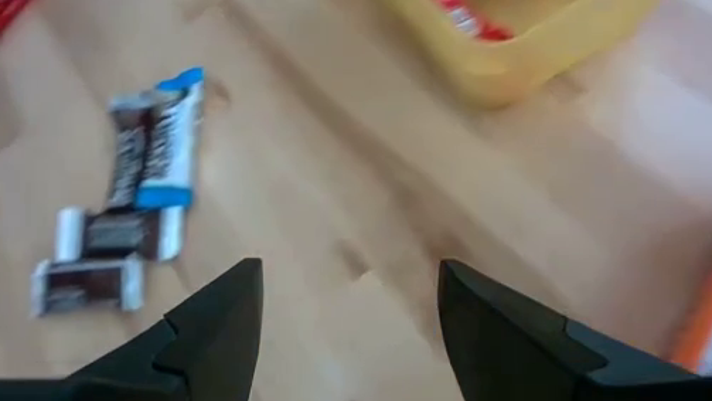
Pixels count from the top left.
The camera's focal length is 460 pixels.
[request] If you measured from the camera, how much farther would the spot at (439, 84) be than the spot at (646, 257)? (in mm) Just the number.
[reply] 51
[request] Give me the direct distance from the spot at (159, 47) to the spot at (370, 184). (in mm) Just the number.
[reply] 191
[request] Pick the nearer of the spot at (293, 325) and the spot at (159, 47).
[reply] spot at (293, 325)
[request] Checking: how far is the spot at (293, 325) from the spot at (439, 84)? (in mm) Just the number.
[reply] 155
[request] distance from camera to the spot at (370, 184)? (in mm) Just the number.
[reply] 252
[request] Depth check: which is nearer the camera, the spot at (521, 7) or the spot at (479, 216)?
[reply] spot at (479, 216)
